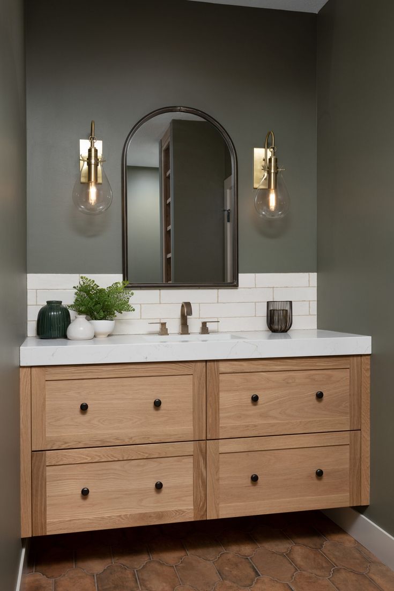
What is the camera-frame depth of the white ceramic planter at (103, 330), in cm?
237.3
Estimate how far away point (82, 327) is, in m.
2.28
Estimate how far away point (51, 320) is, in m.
2.35
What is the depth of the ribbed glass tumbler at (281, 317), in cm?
263.7
